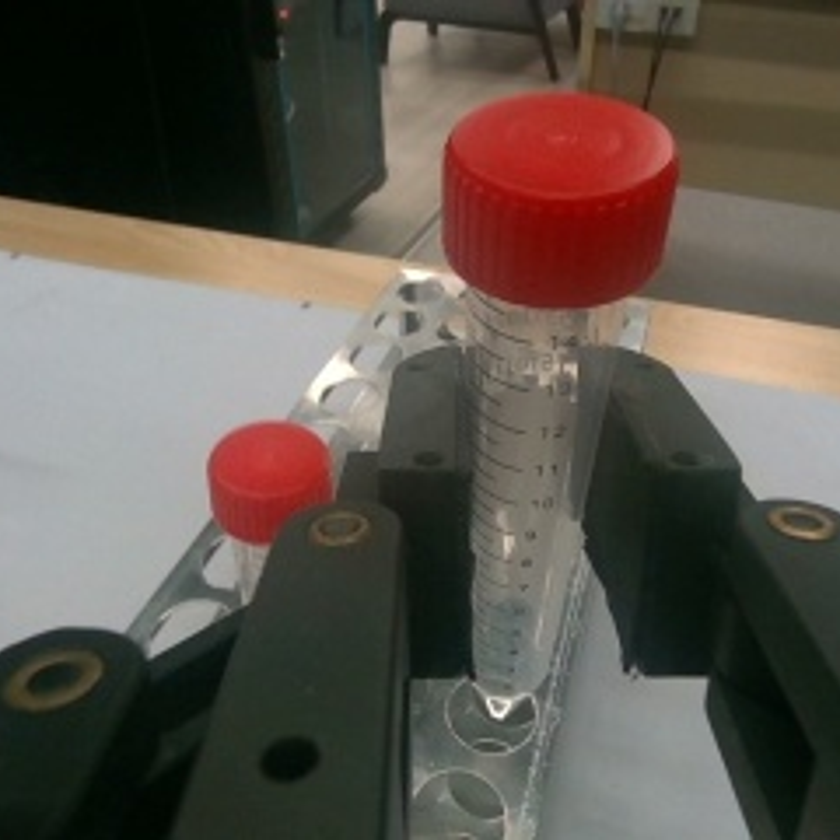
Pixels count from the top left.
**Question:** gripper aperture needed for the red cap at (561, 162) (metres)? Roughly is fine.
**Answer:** 0.02 metres

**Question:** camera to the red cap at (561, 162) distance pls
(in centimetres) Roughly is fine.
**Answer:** 6 centimetres

